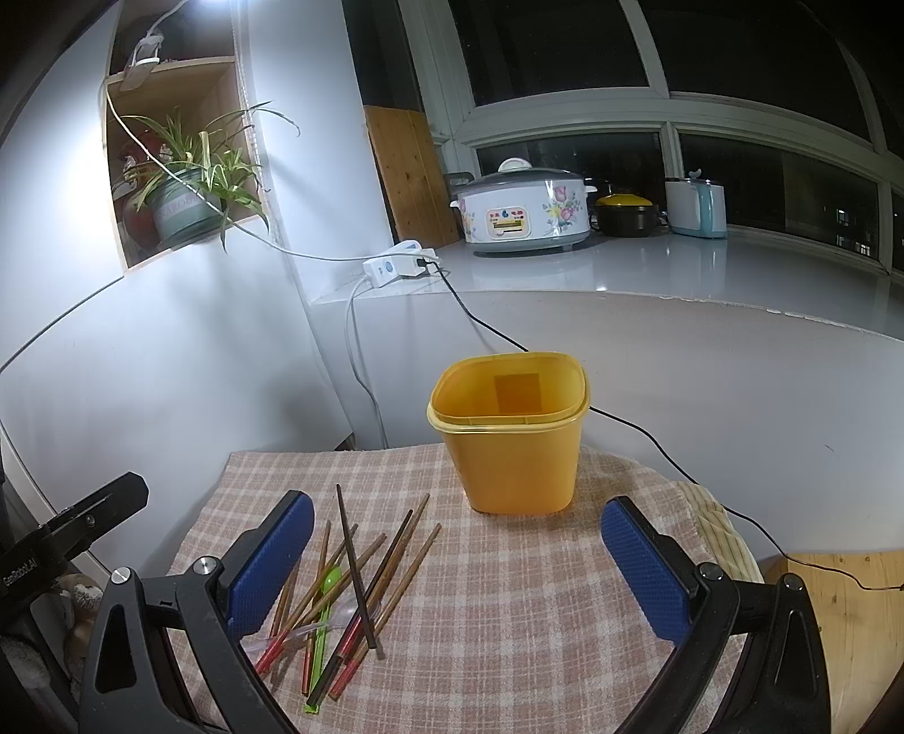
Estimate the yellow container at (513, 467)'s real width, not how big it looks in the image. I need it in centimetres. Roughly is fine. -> I'd put it at 12 centimetres.
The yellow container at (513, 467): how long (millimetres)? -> About 170 millimetres.
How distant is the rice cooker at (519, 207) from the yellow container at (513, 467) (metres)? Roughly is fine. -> Roughly 0.46 metres in a straight line.
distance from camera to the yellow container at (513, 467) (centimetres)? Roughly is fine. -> 30 centimetres from the camera.
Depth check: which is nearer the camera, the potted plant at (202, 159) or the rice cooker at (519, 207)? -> The potted plant is the nearer one.
